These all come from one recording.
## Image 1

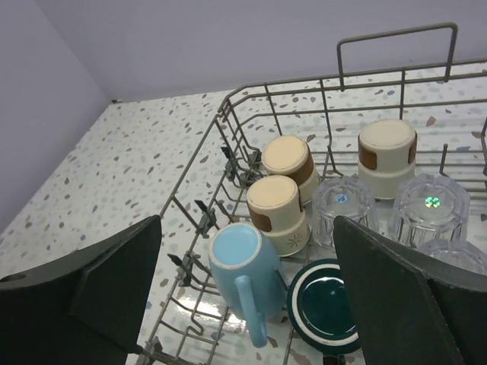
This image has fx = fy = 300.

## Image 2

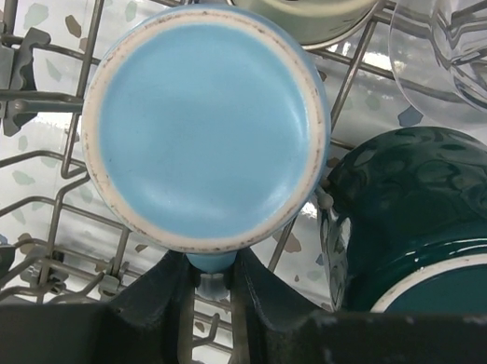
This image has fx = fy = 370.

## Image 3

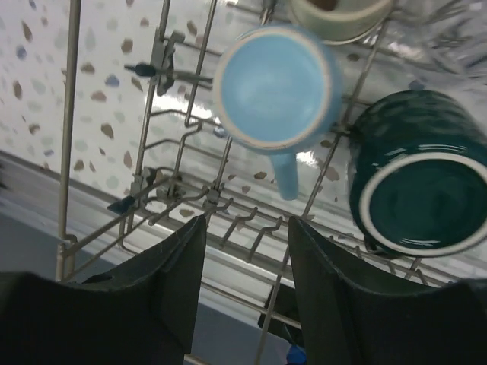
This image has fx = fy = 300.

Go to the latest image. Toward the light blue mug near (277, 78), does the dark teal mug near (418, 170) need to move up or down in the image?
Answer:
Up.
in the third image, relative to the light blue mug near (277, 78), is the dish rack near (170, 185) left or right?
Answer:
Left.
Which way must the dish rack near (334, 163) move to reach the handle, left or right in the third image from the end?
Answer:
Left.
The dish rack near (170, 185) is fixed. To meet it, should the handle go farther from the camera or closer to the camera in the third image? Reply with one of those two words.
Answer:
Farther.
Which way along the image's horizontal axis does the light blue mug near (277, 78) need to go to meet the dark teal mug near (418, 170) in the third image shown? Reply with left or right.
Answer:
Right.
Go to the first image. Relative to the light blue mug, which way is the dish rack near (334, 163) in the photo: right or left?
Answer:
Right.
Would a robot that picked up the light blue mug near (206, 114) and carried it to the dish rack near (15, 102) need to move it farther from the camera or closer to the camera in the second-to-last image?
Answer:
Farther.
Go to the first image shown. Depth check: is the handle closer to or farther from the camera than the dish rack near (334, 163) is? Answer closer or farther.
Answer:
Closer.
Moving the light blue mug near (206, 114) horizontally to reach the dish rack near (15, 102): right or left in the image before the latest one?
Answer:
Left.
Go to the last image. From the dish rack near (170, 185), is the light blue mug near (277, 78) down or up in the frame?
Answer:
Up.
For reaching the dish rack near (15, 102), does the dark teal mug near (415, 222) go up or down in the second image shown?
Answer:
Up.
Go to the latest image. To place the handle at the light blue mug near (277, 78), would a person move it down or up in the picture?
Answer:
Up.
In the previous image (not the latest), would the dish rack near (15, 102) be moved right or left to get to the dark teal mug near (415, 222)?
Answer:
Right.
